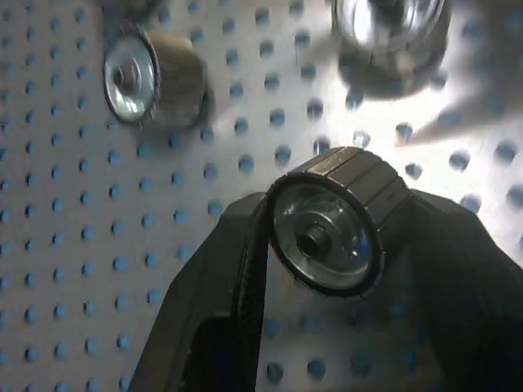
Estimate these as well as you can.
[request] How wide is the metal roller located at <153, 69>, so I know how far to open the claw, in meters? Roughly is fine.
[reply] 0.04 m
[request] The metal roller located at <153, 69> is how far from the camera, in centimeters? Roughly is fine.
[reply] 13 cm
